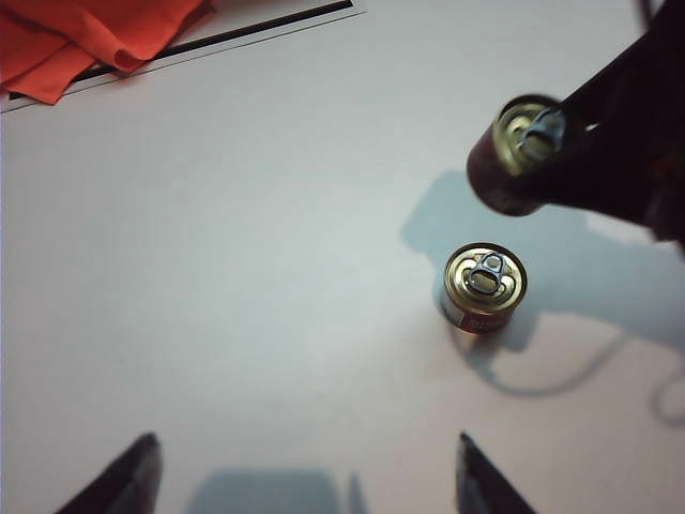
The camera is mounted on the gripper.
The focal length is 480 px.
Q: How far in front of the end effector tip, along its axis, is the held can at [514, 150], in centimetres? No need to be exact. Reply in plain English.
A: In the pointing direction, the distance still to close between the jaws and the held can at [514, 150] is 17 centimetres.
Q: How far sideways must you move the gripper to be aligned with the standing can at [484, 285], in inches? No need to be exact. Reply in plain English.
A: The lateral move that lines the hand up with the standing can at [484, 285] is 3 inches right.
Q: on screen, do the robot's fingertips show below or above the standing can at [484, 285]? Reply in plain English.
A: The robot's fingertips appear below the standing can at [484, 285] in the shot.
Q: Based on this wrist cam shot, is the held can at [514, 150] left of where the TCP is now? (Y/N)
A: N
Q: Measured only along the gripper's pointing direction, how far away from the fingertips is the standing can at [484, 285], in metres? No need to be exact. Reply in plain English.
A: For the fingertips to be even with the standing can at [484, 285], the arm must advance 0.19 metres.
